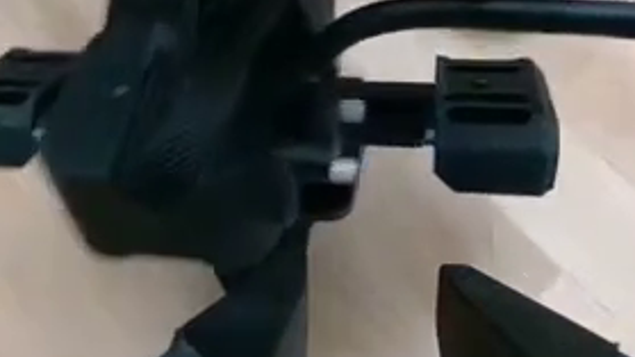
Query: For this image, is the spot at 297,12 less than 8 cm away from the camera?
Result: No
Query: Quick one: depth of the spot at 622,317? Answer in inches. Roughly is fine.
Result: Roughly 11 in
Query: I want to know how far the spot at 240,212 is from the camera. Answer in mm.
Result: Roughly 163 mm
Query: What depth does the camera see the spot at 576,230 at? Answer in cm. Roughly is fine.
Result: Roughly 28 cm
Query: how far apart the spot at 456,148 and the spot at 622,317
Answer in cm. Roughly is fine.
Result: Roughly 12 cm
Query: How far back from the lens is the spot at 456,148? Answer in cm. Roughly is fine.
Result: Roughly 20 cm
